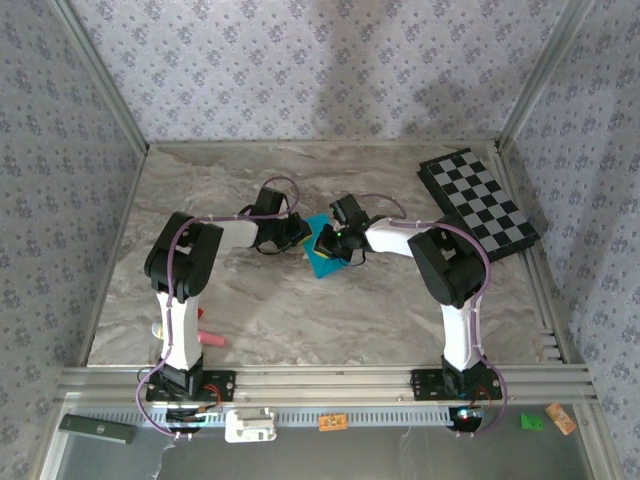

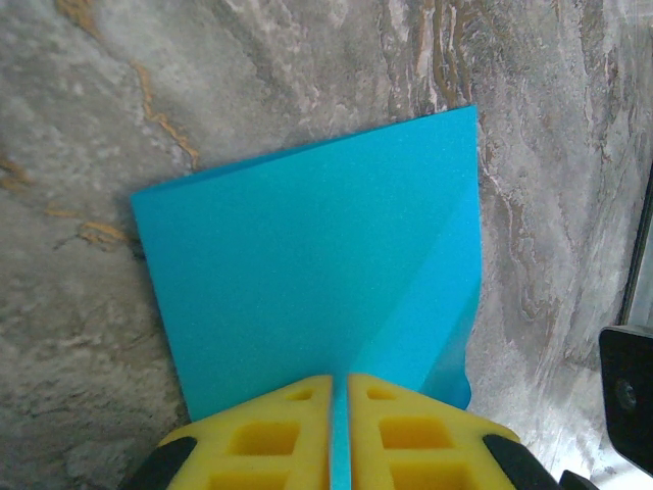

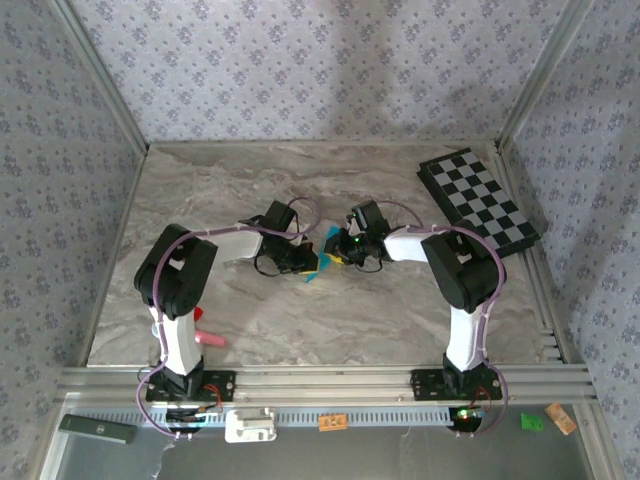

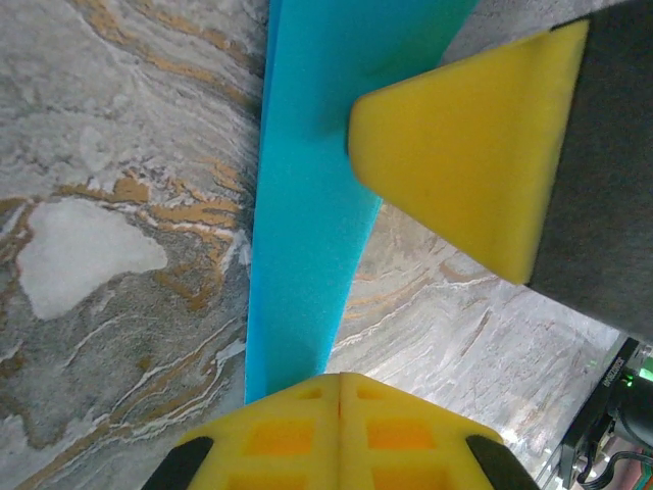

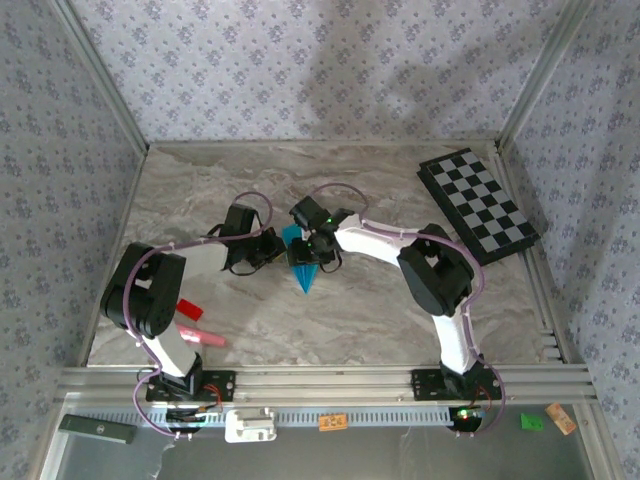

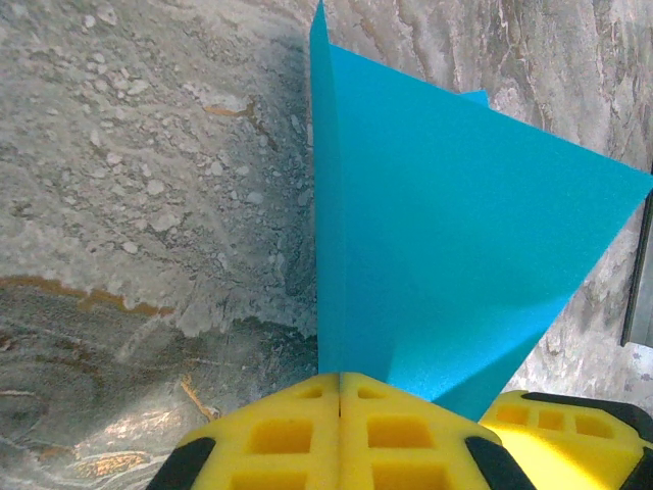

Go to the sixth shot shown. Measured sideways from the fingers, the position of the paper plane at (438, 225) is 3.1 centimeters to the right.
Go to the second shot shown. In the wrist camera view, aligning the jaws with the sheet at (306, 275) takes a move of 0.6 centimeters to the left and 3.2 centimeters up.
